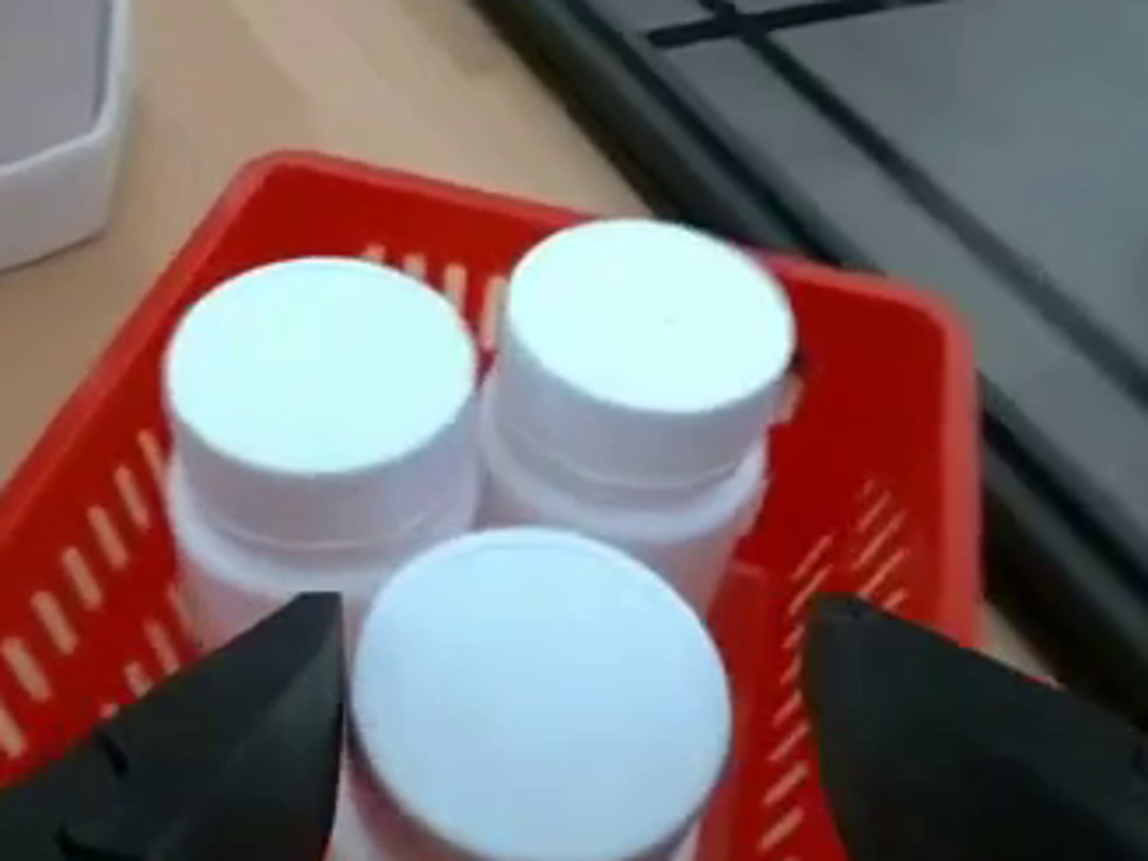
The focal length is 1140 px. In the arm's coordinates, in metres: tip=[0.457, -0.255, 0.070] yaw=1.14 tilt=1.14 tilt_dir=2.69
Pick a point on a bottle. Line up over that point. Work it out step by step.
Bottle: at (320, 351)
Going straight down, the gripper lands at: (571, 636)
Gap right in the image: about -0.027 m
Gap up in the image: about 0.034 m
Image right, in the arm's axes = (cos(yaw), sin(yaw)) = (cos(1.14), sin(1.14)) = (0.418, 0.909)
Image up, in the arm's axes = (-sin(yaw), cos(yaw)) = (-0.909, 0.418)
Move = gap right * image right + gap up * image up = -0.027 * (0.418, 0.909) + 0.034 * (-0.909, 0.418) = (-0.042, -0.010) m
New position = tip + move = (0.457, -0.255) + (-0.042, -0.010) = (0.415, -0.265) m
Length of the move = sqrt((-0.042)^2 + (-0.010)^2) = 0.043 m
Lined up to begin with (within 0.02 m)? 0.043 >= 0.02, so no
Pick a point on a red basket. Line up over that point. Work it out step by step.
Red basket: at (47, 631)
Going straight down, the gripper lands at: (571, 636)
Gap right in the image: about -0.060 m
Gap up in the image: about 0.018 m
Image right, in the arm's axes = (cos(yaw), sin(yaw)) = (cos(1.14), sin(1.14)) = (0.418, 0.909)
Image up, in the arm's axes = (-sin(yaw), cos(yaw)) = (-0.909, 0.418)
Move = gap right * image right + gap up * image up = -0.060 * (0.418, 0.909) + 0.018 * (-0.909, 0.418) = (-0.041, -0.047) m
New position = tip + move = (0.457, -0.255) + (-0.041, -0.047) = (0.416, -0.302) m
Length of the move = sqrt((-0.041)^2 + (-0.047)^2) = 0.062 m
Lined up to begin with (within 0.02 m)? 0.062 >= 0.02, so no
